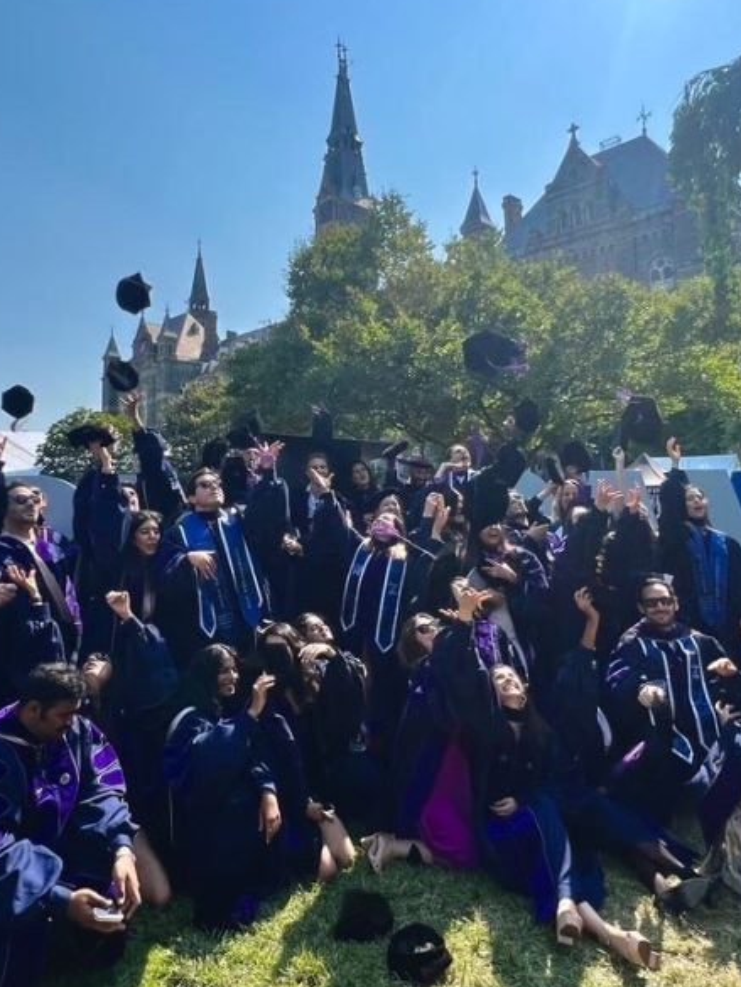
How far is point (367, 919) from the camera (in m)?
3.61
